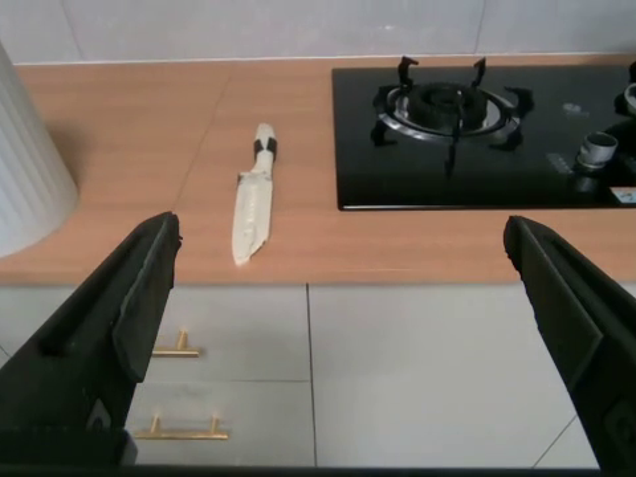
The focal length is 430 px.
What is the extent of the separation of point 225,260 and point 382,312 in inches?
7.06

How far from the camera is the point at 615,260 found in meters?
0.428

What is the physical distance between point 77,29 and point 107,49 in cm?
5.9

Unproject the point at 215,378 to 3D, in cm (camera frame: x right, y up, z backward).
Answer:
(-14.7, -19.9, -61.3)

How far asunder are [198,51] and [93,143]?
33.6 cm

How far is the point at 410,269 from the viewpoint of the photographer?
0.429 meters

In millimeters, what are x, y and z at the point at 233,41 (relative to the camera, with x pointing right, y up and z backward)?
(-159, 369, -805)

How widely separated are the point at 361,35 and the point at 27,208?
0.619m

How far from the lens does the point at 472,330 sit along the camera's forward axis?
50.4 centimetres

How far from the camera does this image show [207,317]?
489mm

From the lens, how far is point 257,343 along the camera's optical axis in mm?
538

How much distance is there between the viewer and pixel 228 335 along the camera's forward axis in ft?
1.708

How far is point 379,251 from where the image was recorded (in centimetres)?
44.3

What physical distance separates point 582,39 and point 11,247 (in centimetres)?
95.9

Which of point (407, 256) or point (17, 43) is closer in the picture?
point (407, 256)

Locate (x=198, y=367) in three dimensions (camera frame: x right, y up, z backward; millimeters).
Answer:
(-165, -177, -590)

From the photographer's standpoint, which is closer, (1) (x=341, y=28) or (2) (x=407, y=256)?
(2) (x=407, y=256)

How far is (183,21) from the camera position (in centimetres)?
78.2

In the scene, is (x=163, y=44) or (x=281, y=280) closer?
(x=281, y=280)

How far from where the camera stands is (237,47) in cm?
81.2

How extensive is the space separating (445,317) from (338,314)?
12.0 cm
